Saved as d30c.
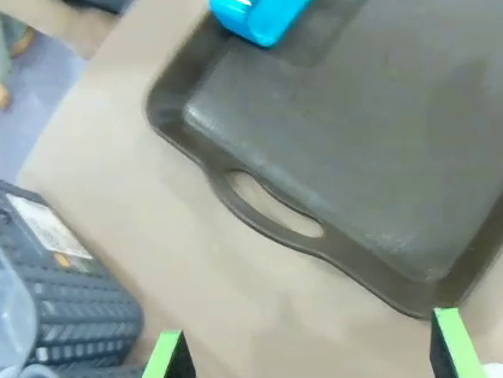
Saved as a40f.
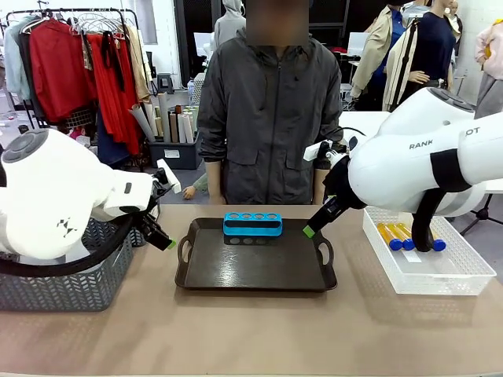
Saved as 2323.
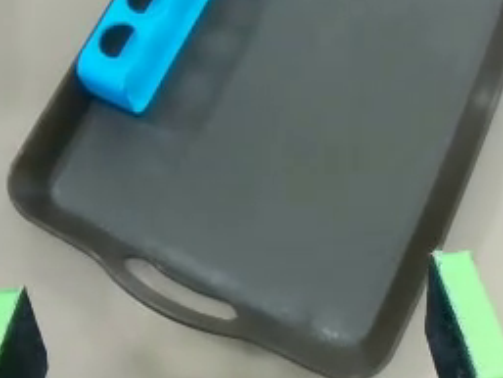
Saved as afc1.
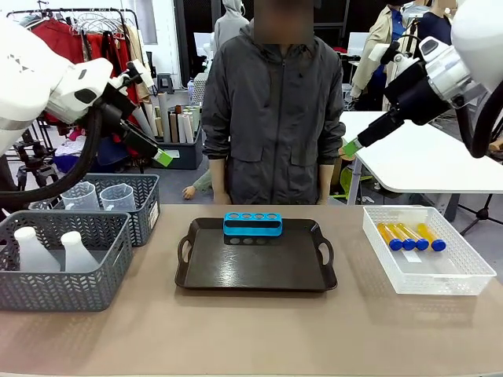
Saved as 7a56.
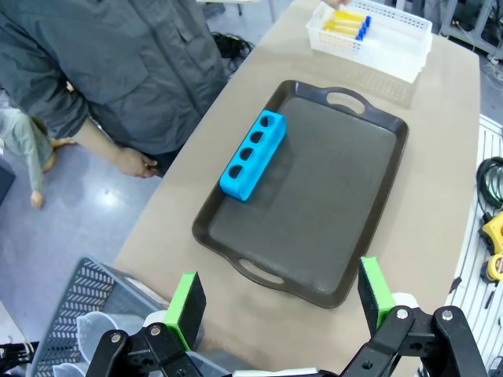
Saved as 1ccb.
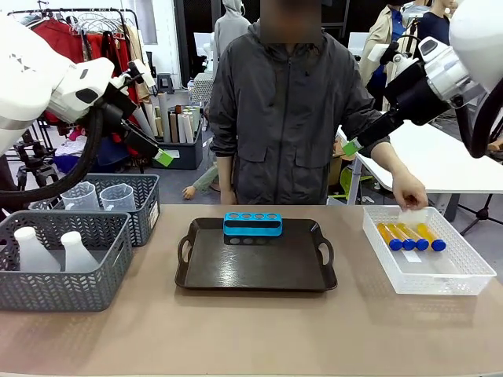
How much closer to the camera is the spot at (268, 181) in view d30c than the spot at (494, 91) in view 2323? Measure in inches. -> 6.0 inches
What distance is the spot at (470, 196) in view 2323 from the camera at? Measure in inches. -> approx. 19.5 inches
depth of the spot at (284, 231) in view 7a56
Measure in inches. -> approx. 19.3 inches
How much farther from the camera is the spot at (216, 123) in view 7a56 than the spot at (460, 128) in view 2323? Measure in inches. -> 4.2 inches
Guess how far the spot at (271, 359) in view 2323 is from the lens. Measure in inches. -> approx. 18.6 inches
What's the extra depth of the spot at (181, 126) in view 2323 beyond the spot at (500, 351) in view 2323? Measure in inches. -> approx. 15.8 inches
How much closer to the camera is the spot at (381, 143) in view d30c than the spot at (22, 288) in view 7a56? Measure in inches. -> 48.8 inches
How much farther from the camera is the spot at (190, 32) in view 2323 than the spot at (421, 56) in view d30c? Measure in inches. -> 8.9 inches
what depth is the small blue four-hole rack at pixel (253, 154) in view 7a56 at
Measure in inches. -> approx. 19.5 inches
